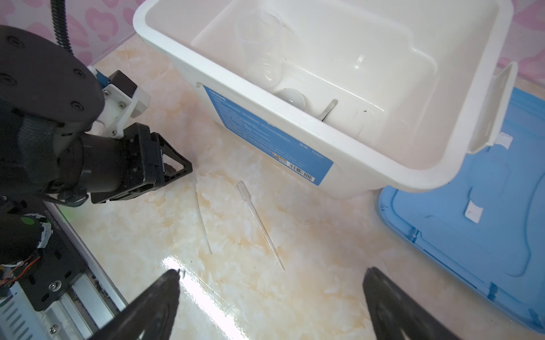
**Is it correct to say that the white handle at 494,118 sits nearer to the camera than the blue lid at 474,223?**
Yes.

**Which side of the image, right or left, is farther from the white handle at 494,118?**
Left.

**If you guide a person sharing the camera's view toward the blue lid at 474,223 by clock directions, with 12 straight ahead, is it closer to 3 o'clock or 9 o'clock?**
3 o'clock.

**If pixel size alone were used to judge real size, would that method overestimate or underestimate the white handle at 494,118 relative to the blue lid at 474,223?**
Overestimate.

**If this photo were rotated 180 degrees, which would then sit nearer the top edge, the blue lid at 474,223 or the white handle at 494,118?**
The blue lid.

